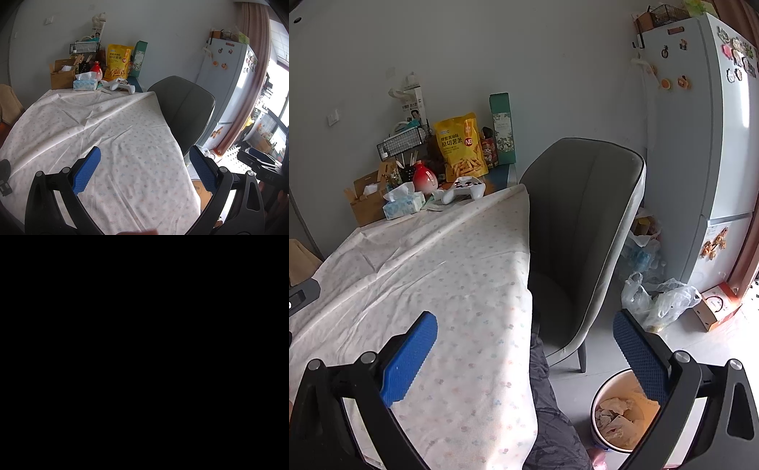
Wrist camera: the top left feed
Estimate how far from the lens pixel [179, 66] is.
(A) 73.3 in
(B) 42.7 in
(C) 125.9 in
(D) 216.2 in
B
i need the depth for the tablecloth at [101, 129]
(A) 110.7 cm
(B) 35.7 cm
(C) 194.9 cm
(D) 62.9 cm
B
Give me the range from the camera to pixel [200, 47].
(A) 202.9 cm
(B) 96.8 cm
B
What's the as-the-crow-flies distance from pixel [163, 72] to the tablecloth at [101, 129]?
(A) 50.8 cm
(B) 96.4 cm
B
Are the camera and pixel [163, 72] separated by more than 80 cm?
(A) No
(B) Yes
B
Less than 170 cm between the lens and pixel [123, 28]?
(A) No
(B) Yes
B
